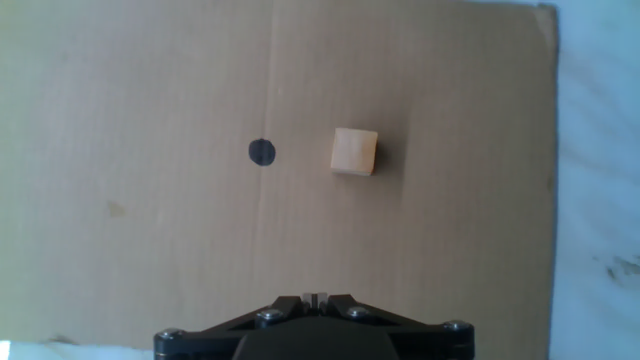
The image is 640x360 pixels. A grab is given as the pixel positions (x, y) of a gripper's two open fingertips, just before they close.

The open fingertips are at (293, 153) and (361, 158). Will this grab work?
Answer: No

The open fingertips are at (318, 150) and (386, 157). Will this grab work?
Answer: Yes

